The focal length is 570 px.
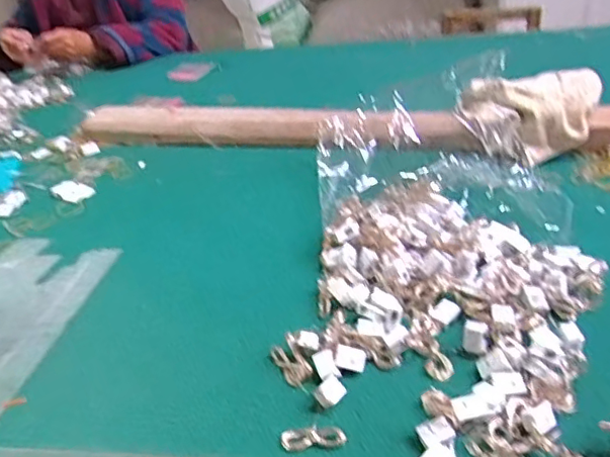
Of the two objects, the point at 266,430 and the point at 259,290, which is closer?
the point at 266,430

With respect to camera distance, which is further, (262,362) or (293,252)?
(293,252)

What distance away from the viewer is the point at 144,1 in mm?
1580

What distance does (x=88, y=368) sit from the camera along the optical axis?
0.603 m

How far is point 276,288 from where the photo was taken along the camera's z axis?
67.1 cm

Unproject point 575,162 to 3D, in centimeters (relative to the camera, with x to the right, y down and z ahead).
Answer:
(40.5, -9.9, 85.7)

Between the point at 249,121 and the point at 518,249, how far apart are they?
0.550 meters

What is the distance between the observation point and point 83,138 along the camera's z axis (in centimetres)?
107.2

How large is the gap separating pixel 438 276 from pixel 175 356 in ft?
0.964

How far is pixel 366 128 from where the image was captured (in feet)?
2.865

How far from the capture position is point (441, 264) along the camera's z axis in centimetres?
63.2

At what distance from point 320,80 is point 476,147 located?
34.92 inches

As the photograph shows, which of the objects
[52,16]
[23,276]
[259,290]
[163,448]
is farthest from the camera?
[52,16]

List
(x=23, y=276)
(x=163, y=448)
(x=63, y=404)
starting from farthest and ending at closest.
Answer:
1. (x=23, y=276)
2. (x=63, y=404)
3. (x=163, y=448)

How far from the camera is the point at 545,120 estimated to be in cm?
82.8

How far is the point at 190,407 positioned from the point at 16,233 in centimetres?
46.3

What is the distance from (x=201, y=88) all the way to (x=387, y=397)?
0.979 meters

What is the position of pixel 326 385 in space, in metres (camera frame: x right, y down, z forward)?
(0.019, 0.144, 0.523)

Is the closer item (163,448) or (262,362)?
(163,448)

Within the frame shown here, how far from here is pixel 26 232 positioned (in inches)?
33.00

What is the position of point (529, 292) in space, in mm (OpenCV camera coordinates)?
(238, 68, 604)

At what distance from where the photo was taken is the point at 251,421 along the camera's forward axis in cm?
52.5

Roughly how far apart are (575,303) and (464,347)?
0.435 ft
